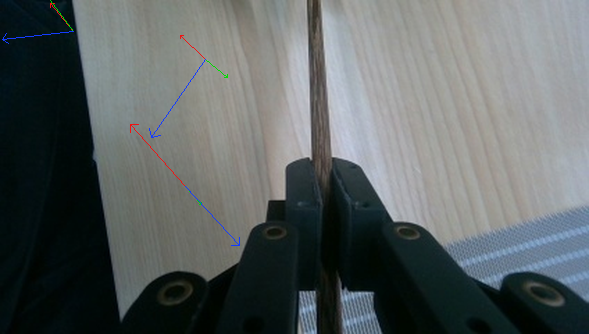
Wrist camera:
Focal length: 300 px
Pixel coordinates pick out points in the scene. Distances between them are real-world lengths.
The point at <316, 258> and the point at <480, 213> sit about 0.143m from each other.
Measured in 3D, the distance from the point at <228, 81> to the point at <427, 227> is 0.142m.
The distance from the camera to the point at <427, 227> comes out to 0.173m.
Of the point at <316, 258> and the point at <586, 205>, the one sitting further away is the point at <586, 205>.
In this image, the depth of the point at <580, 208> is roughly 0.185m.
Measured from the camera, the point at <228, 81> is 0.173m away.
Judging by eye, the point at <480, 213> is 0.177m from the camera.
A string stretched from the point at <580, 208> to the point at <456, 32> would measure 0.134m.
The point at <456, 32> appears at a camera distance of 0.193m.
